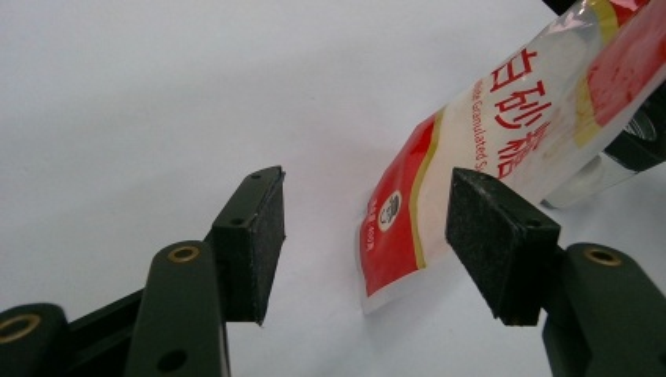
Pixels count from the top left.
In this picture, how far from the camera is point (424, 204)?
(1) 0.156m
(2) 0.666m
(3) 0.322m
1
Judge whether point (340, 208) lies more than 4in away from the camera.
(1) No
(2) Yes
2
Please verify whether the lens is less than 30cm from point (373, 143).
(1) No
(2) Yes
2
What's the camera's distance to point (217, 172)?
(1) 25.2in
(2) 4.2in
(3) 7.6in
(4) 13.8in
3
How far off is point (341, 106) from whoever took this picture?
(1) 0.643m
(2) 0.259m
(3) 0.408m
2
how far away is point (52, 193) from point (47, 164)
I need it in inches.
0.7in
